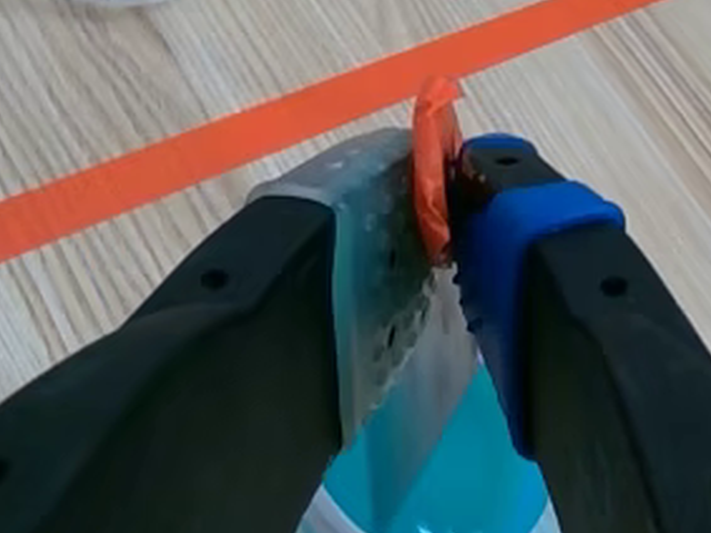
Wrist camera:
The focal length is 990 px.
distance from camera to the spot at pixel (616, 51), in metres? around 0.402 meters
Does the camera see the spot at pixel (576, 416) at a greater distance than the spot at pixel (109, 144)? no
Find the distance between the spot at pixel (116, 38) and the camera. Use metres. around 0.367 meters
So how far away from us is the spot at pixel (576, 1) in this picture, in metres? around 0.410 meters
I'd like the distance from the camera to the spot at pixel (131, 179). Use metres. around 0.346 meters
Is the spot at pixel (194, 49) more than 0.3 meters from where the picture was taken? yes
